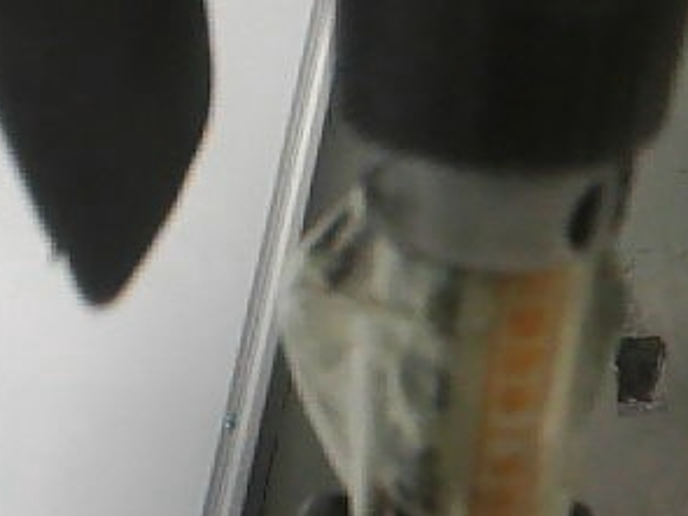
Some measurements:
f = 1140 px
Is the point at x=22, y=159 set back farther from the camera than the point at x=211, y=201? Return a boolean.

False

How far from the camera would you say the point at x=427, y=384 is in inches?

3.4

What is the Euclidean distance between the point at x=427, y=384 and the point at x=211, y=201 in inches?

13.7

what is distance between the point at x=350, y=391 and the point at x=514, y=115
(Unit: inches)

1.3

Does the point at x=350, y=391 or the point at x=80, y=419 sit farther from the camera?

point at x=80, y=419

Work out how far the point at x=22, y=159 is from the point at x=80, y=419. (Unit: inches)

12.6

